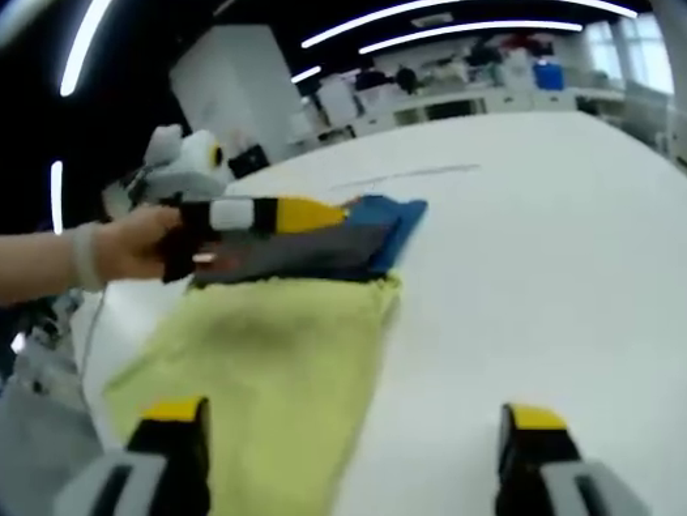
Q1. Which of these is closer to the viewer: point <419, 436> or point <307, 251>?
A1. point <419, 436>

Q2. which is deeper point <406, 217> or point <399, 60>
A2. point <399, 60>

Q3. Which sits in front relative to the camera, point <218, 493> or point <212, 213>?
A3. point <218, 493>

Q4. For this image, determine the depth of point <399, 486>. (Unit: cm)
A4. 10

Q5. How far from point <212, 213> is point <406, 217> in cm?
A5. 22

